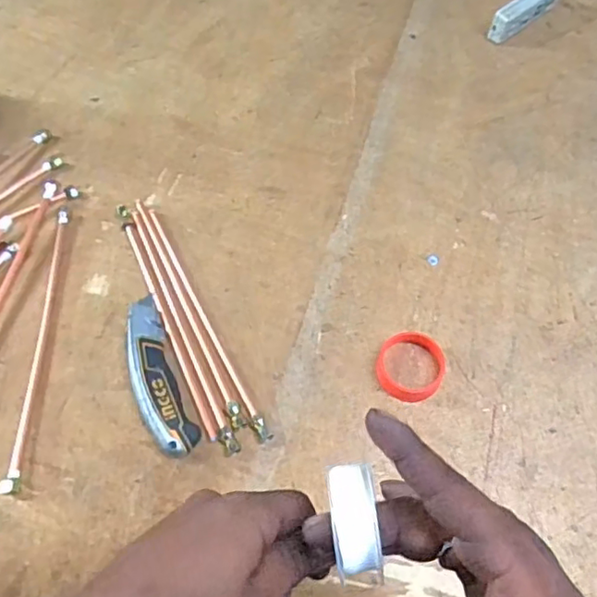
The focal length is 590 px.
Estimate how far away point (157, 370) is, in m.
0.556
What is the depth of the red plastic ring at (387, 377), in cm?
59.5
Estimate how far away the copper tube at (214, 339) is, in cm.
61.2
